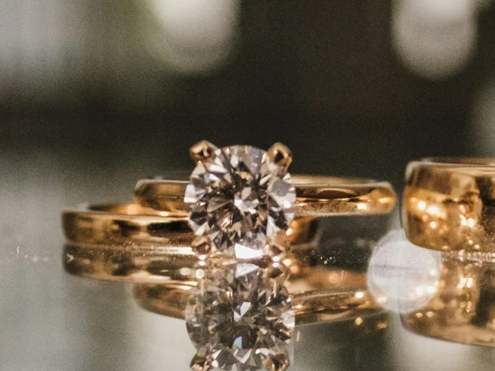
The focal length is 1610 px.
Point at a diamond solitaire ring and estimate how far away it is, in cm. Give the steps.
Location: (253, 199)
Opposite edges: (136, 199), (394, 197)
Apparent size = sqrt((394 - 136)^2 + (199 - 197)^2) = 258 px
Physical size ≈ 1.8 cm
Distance = focal length * physical size / apparent size = 1610 * 1.8 / 258 = 11.2 cm
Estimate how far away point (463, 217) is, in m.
0.12
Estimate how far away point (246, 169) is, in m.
0.11
